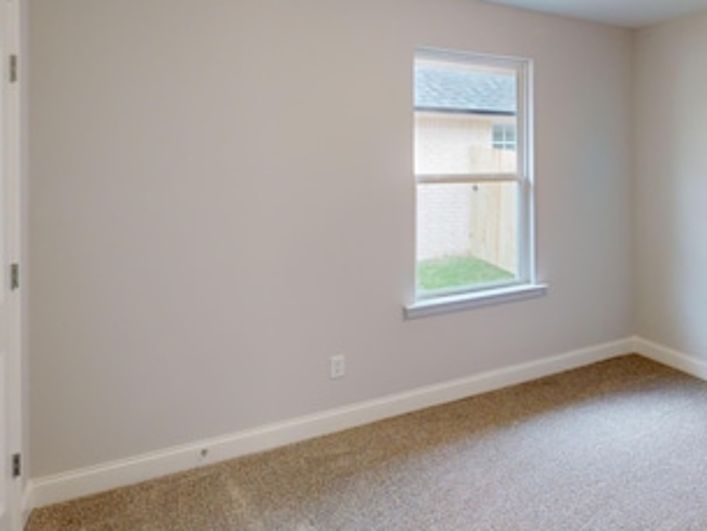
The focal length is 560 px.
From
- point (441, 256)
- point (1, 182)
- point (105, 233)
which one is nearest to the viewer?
point (1, 182)

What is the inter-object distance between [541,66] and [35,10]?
2699 millimetres

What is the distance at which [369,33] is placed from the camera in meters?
3.09

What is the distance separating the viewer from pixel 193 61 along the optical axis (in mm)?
2832

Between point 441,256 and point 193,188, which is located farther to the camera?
point 441,256

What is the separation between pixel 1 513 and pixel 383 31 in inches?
105

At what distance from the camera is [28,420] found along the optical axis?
110 inches

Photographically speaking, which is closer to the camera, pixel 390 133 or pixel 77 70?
pixel 77 70

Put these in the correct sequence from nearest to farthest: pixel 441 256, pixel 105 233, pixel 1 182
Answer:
pixel 1 182 < pixel 105 233 < pixel 441 256

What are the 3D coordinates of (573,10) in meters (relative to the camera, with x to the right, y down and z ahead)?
(1.45, -1.69, 3.38)

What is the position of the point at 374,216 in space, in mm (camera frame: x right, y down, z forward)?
(150, -287, 3239)

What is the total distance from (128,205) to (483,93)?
2.12 meters

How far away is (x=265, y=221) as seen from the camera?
3038 millimetres

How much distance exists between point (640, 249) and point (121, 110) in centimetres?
340

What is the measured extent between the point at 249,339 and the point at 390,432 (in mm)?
903

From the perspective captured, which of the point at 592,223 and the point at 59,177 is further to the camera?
the point at 592,223

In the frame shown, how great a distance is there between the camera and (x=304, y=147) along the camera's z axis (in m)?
3.05

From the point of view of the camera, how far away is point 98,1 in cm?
269

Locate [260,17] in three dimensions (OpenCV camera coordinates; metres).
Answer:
(-0.43, -1.24, 2.89)

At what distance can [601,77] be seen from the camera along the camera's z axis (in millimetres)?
3696

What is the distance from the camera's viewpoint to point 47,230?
274 centimetres

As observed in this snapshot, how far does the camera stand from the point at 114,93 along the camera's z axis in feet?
9.01

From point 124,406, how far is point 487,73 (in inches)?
107
